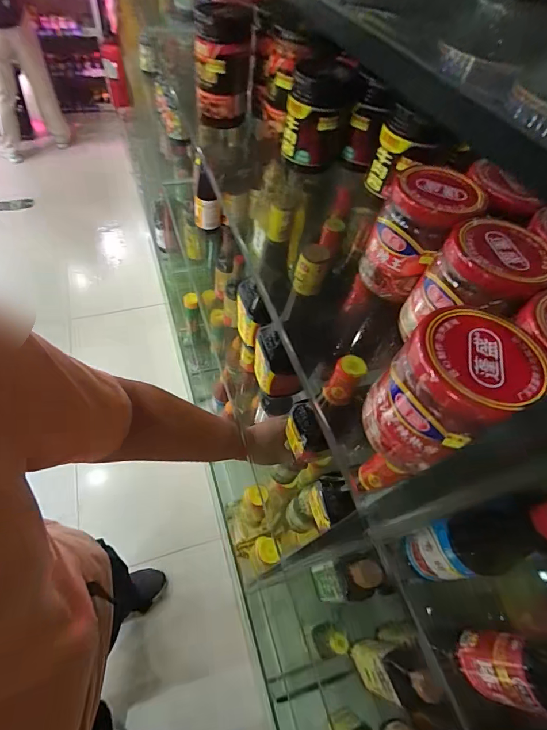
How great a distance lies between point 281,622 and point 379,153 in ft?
3.98

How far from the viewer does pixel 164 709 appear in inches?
46.01

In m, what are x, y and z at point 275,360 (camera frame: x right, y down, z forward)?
(-0.001, -0.011, 0.525)

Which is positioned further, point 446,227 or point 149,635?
point 149,635

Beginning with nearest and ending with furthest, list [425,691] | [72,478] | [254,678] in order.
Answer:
[425,691] < [254,678] < [72,478]

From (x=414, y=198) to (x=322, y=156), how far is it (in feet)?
0.64

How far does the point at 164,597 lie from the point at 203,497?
1.099 feet

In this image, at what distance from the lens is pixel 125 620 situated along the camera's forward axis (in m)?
1.19

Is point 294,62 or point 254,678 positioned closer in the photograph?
point 294,62

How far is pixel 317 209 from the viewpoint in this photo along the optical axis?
731 mm

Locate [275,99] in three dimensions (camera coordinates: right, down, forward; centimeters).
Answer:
(0.0, -31.7, 41.7)

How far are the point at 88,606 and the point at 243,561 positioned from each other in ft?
2.59

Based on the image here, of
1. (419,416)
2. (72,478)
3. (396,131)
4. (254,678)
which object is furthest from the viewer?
(72,478)

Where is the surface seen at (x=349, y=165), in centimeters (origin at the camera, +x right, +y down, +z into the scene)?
(8.7, -24.2, 43.7)

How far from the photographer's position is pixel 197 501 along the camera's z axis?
143.0 centimetres

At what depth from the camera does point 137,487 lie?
1.44 metres

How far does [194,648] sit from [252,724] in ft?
0.82

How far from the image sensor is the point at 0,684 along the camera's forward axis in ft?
0.86

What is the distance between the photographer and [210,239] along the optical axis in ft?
3.47

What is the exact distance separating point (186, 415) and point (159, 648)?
1128 mm

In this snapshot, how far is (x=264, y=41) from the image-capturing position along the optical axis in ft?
1.34

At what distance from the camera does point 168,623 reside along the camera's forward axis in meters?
1.29

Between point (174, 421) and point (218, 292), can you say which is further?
point (218, 292)
